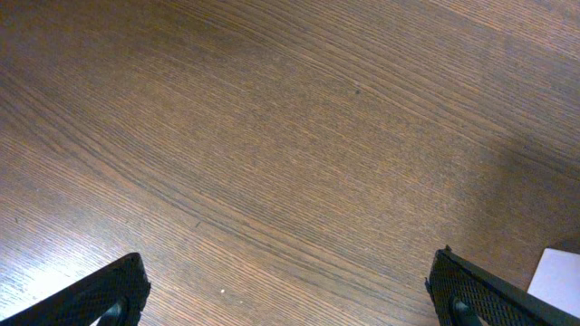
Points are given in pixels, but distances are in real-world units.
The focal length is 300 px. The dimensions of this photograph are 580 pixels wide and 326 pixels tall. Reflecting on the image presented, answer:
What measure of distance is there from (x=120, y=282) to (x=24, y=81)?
0.989 ft

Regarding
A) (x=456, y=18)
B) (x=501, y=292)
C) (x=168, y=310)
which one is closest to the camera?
(x=501, y=292)

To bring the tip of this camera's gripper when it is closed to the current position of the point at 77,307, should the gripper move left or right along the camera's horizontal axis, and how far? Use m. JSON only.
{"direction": "left", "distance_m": 0.047}

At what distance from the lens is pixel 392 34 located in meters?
0.267

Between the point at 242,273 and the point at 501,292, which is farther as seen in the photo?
the point at 242,273

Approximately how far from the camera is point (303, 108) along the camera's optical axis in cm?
26.1

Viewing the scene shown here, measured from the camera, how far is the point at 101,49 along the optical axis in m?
0.276

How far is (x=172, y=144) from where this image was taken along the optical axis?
26.1 centimetres

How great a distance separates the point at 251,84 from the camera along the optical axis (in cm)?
26.6

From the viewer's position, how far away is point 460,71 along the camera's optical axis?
260mm

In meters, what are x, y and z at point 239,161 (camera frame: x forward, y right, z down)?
(0.257, -0.045, -0.002)

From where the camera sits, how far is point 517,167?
0.814 feet

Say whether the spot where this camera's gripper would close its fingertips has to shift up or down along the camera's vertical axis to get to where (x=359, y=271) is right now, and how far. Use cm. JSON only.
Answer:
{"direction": "down", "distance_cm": 5.5}

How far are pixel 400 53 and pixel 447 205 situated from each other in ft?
0.457

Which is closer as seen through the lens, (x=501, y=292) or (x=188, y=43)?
(x=501, y=292)

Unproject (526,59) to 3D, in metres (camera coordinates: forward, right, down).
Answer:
(0.259, 0.211, -0.093)

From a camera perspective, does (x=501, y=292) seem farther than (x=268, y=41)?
No

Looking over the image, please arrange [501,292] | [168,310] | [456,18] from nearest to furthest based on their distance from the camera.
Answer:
[501,292] < [168,310] < [456,18]

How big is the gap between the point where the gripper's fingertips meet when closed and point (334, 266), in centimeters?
16.2

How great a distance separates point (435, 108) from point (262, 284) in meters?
0.213

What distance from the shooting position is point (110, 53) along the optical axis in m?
0.275

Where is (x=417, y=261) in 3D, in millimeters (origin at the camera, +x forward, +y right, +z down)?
(242, 105, 81)

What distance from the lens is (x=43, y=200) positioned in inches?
10.22

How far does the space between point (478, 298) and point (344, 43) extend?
242mm

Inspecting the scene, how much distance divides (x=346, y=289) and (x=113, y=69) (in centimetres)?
28.7

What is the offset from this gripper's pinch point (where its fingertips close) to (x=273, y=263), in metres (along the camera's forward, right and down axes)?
(0.151, -0.014, 0.050)
